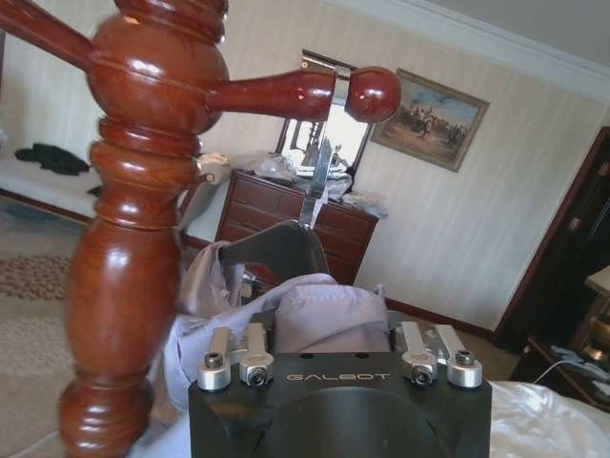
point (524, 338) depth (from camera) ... 11 feet
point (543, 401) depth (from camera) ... 5 feet
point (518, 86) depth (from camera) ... 10 feet
